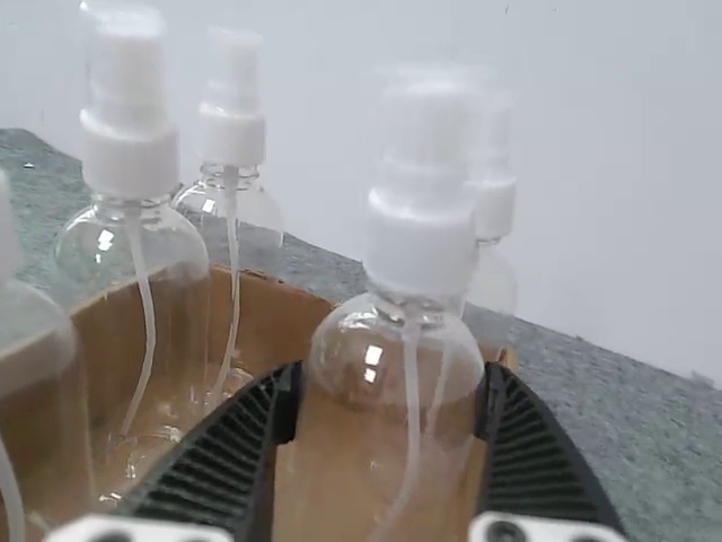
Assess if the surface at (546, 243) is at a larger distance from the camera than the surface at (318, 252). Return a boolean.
false
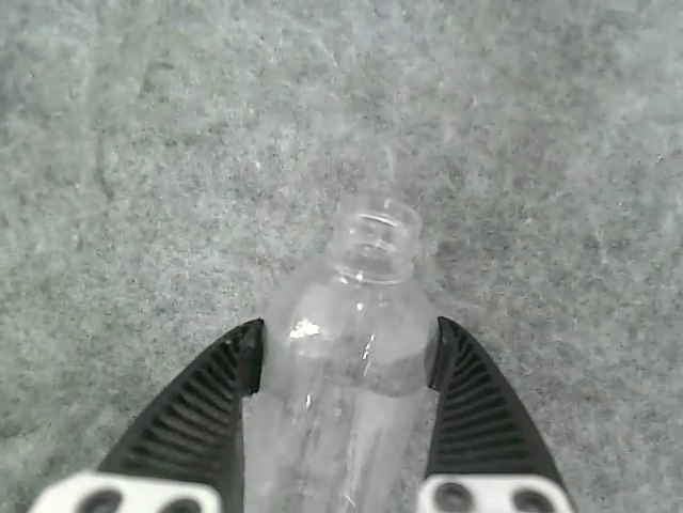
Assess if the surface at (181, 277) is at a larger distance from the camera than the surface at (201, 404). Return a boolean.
true
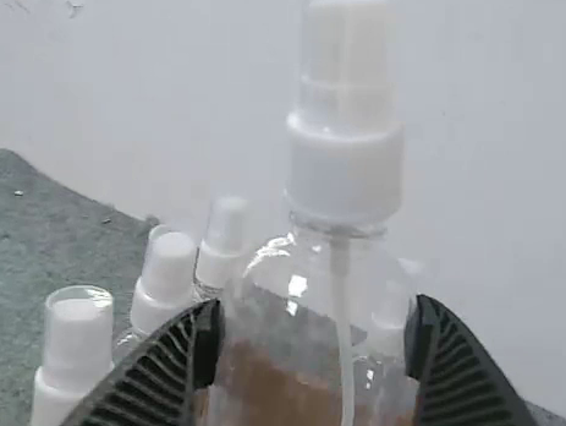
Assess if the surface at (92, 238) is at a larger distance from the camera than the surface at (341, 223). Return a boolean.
true
